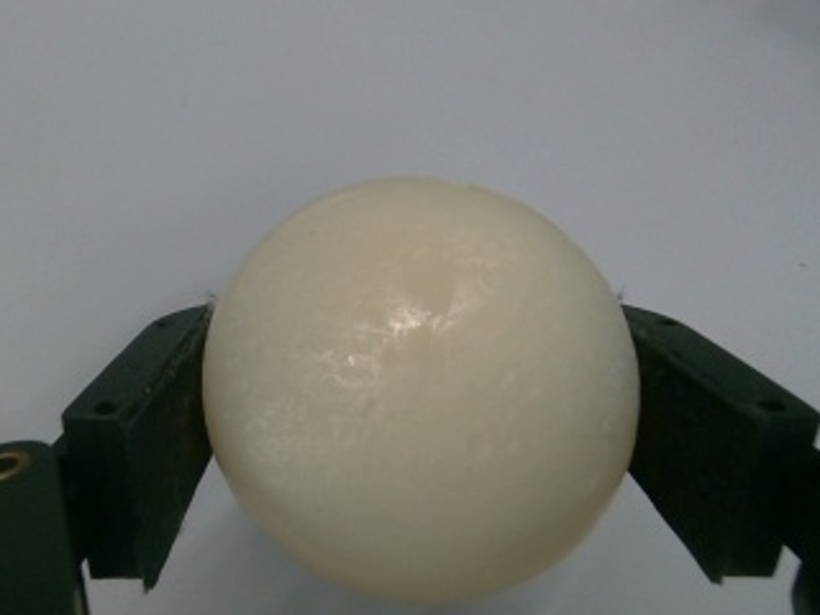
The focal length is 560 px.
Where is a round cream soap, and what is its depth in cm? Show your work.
Position in the image: (421, 367)
Opposite edges: (247, 265), (597, 515)
Apparent span = √((597 − 247)² + (515 − 265)²) = 430 px
Physical span ≈ 5.9 cm
Depth = focal length × physical span ÷ apparent span = 560 × 5.9 ÷ 430 = 7.7 cm
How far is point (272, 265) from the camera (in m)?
0.08
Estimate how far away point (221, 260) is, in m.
0.18
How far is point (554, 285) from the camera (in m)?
0.08
